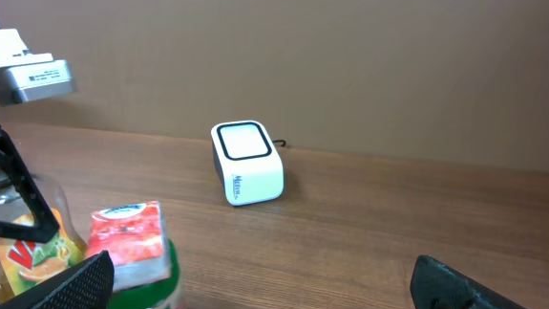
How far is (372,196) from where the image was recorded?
482 millimetres

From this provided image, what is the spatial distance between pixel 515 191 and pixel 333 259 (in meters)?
0.354

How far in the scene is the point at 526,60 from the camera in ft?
1.641

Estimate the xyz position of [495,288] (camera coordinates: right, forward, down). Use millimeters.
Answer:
(229, 328, 139)

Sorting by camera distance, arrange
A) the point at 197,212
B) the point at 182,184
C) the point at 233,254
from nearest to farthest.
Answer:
1. the point at 233,254
2. the point at 197,212
3. the point at 182,184

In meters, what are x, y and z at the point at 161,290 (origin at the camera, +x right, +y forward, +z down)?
(-0.074, 0.199, 0.089)

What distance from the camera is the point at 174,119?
667mm

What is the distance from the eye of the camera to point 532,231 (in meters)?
0.416

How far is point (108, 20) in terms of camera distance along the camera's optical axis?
600mm

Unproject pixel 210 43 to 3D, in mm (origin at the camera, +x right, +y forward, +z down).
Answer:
(-122, 582, -210)

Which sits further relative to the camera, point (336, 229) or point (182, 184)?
point (182, 184)

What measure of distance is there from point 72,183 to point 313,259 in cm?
40.8

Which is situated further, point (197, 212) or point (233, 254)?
point (197, 212)

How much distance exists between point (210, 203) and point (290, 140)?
246 mm

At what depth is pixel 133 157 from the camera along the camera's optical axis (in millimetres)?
586

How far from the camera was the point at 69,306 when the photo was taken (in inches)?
2.84

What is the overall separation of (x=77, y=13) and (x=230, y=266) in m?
0.597

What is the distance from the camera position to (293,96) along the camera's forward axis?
596 millimetres

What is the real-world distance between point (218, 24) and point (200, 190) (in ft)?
1.006

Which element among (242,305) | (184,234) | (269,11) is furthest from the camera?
(269,11)

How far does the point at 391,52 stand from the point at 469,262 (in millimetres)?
343

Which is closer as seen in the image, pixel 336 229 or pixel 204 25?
pixel 336 229

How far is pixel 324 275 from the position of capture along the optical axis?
13.17 inches
